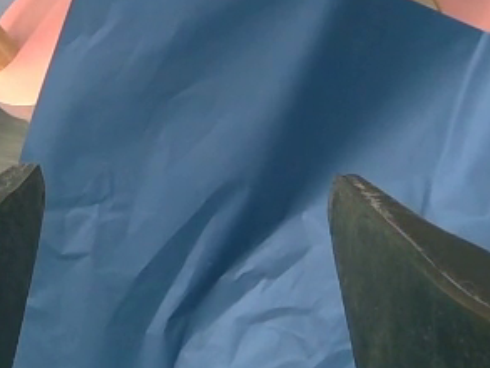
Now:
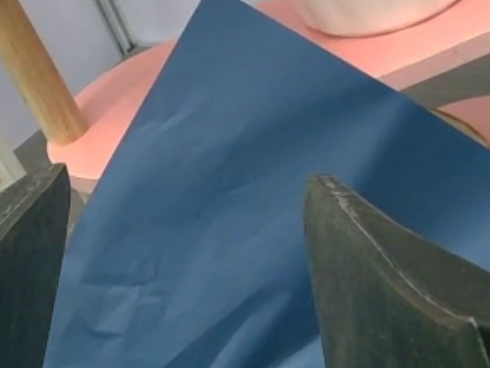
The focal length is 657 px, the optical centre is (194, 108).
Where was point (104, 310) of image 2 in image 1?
[67, 233]
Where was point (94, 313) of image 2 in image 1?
[58, 238]
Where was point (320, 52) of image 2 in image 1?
out of view
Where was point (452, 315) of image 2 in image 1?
on the gripper
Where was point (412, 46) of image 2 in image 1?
out of view
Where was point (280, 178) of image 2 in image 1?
[223, 75]
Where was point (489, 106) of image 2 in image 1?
out of view
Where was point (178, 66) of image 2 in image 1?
out of view
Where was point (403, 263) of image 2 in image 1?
on the gripper
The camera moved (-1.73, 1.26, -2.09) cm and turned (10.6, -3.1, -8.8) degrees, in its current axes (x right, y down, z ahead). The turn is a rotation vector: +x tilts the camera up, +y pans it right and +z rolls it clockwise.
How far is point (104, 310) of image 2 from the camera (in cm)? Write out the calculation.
In image 1: (67, 233)
Lens distortion: small
With the camera's turn undone = (67, 233) rotated by (-10.6, 3.1, 8.8) degrees = (70, 343)
Shift in x = 70 - 104 = -34 px
Pixels from centre = 70 - 194 = -124 px
Depth = (focal length * move right - pixels from centre * move ahead) / shift = (657 * (-1.73) - (-124) * (-2.09)) / (-34) = (-1136.61 - 259.16) / (-34) = -1395.77 / (-34) = 41.1 cm
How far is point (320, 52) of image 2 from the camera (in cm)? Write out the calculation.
In image 1: out of view, so can't triangulate
Depth ≈ 37.0 cm
